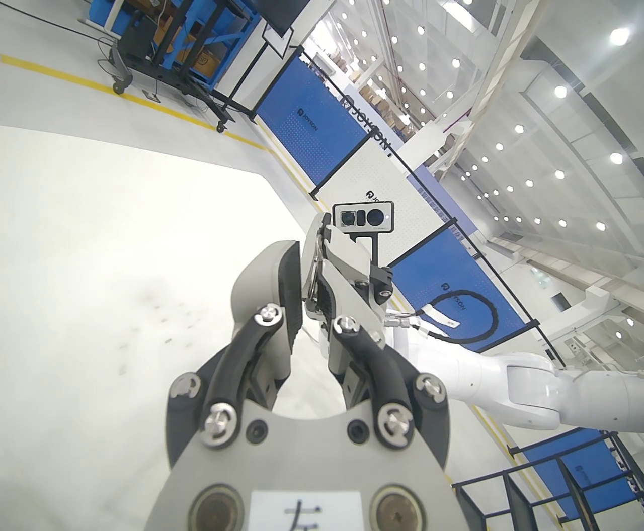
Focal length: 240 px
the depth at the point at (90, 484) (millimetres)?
about 159 millimetres
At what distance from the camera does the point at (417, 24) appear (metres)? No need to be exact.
about 4.10 metres
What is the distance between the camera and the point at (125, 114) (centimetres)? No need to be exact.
about 148 centimetres
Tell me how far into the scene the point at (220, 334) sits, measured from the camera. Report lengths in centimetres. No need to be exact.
about 32 centimetres
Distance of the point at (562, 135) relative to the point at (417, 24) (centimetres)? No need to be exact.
about 321 centimetres
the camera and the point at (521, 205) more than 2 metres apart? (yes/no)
yes
